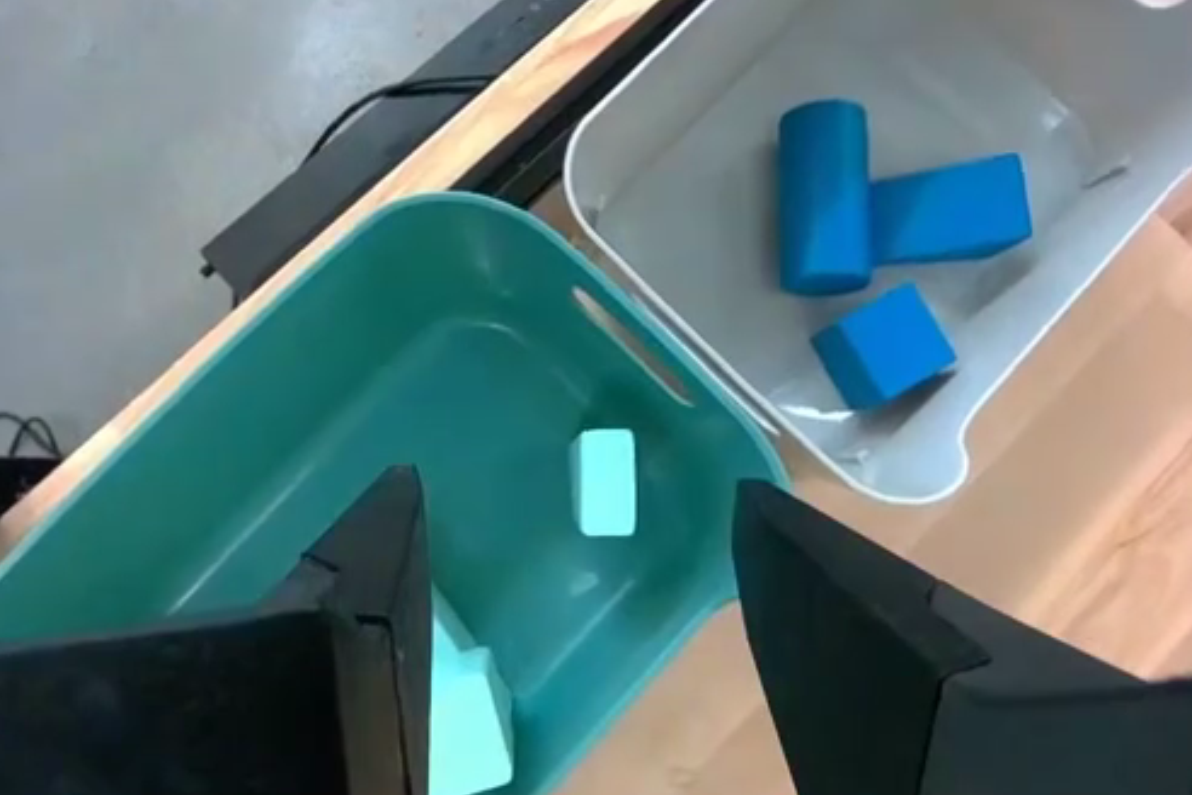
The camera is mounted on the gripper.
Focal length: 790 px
(1) If the image were cropped to keep only x < width / 2, would the part of the white bin at (994, 49) be cut out? Format: JSON
Solution: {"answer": "yes"}
(2) Is less or more of the white bin at (994, 49) found on the photo's left half than on its right half? Format: JSON
Solution: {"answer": "less"}
